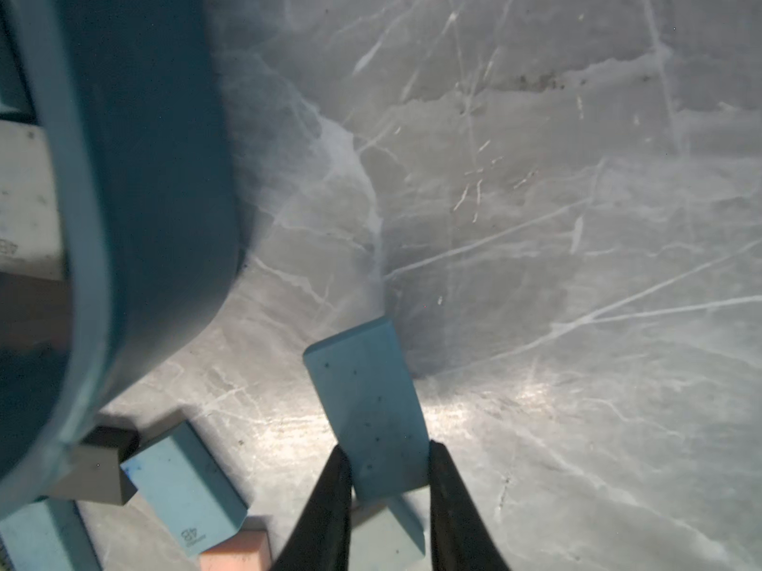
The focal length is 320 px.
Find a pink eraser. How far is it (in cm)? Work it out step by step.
Pixel: (244, 554)
Opposite edges: (205, 550), (269, 550)
Size in pixels = 269 - 205 = 64 px
Real size ~ 2.4 cm
Distance from the camera = focal length * real size / size in pixels = 320 * 2.4 / 64 = 12.0 cm
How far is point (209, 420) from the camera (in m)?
0.125
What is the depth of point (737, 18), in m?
0.094
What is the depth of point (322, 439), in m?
0.124
